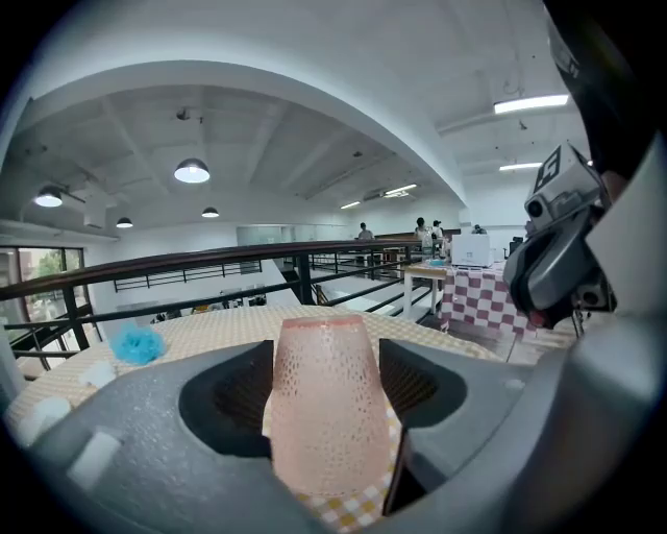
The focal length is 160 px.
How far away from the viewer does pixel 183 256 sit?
0.556 m

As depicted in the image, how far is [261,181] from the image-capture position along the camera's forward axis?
522.5cm

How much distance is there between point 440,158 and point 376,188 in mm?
3441

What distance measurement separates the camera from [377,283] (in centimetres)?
368.2

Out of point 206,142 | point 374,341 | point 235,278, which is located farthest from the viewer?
point 235,278

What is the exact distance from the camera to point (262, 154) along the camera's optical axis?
11.853ft

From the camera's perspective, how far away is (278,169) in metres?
4.507

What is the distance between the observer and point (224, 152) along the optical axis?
10.319 ft

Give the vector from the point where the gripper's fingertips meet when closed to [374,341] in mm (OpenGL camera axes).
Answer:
(93, -116, -206)

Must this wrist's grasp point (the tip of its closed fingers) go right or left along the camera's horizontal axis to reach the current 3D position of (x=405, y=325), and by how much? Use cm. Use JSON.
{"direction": "right", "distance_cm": 18.8}

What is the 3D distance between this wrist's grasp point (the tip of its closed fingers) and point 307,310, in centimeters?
42.2

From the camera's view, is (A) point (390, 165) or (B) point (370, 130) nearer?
(B) point (370, 130)

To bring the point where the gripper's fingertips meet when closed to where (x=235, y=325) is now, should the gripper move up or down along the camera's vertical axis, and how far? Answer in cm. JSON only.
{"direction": "down", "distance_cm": 12.7}

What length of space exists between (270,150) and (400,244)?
4.104m

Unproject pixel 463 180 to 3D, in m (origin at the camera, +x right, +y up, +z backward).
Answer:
(4.413, 2.724, -3.884)

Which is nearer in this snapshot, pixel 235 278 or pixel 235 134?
pixel 235 134

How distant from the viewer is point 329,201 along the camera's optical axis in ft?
20.931

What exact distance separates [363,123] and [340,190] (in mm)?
5097

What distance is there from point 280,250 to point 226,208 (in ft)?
19.234

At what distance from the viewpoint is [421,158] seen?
177.9 cm

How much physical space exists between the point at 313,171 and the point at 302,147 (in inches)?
51.00

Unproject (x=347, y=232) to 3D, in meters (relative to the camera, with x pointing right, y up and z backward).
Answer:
(0.797, 1.339, -6.500)

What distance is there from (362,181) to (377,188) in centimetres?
75.2

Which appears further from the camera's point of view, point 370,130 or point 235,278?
point 235,278

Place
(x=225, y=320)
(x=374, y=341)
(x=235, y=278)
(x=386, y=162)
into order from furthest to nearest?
1. (x=235, y=278)
2. (x=386, y=162)
3. (x=225, y=320)
4. (x=374, y=341)

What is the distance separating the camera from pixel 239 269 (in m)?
5.976

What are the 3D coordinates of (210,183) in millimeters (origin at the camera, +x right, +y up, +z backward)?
(-4060, 2780, -4315)
